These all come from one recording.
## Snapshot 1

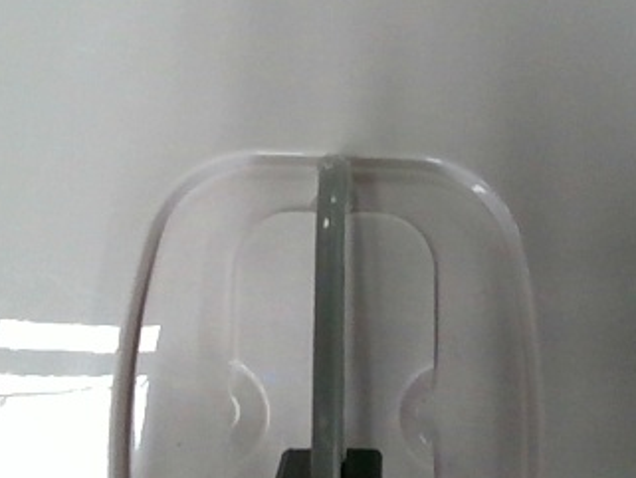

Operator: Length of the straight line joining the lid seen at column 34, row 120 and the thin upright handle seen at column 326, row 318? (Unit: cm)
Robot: 10.4
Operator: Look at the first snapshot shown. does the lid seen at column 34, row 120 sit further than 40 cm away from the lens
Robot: No
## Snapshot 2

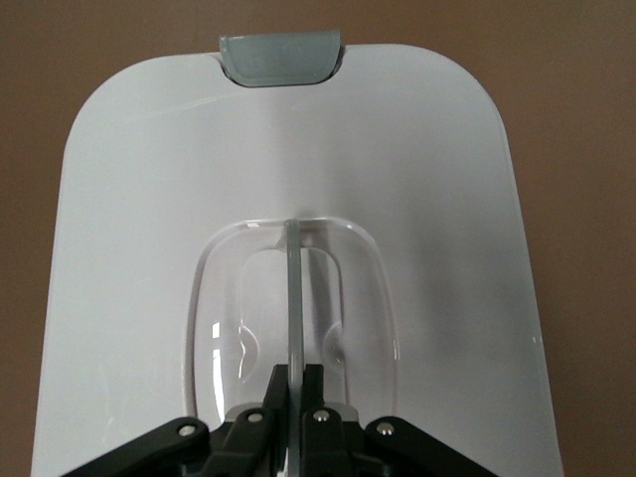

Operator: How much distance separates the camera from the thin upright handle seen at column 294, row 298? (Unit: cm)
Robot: 18.4
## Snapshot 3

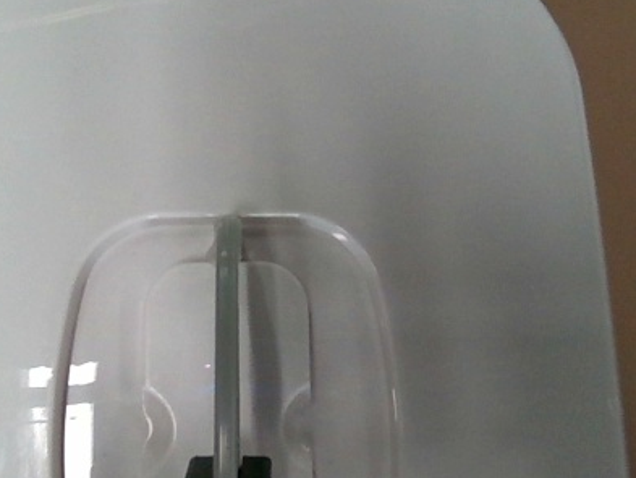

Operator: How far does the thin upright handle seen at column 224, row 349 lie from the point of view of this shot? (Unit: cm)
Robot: 16.8
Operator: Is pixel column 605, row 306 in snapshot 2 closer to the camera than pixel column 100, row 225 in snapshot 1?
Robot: No
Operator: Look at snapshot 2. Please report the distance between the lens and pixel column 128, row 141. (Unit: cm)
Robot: 25.6
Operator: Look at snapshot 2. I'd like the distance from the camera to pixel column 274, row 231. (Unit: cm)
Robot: 24.2
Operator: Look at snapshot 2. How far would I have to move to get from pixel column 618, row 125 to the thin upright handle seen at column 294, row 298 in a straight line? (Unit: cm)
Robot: 32.0
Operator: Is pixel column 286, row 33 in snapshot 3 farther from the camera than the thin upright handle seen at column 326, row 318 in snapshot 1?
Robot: Yes
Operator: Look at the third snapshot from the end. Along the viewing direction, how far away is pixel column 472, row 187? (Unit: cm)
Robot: 21.6
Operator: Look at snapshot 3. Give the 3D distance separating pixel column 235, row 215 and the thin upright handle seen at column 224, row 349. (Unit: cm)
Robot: 4.8
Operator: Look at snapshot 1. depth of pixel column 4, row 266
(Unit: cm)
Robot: 21.2
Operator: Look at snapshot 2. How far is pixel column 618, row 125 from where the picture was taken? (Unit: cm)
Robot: 32.0
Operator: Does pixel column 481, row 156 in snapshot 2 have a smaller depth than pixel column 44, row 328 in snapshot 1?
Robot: No
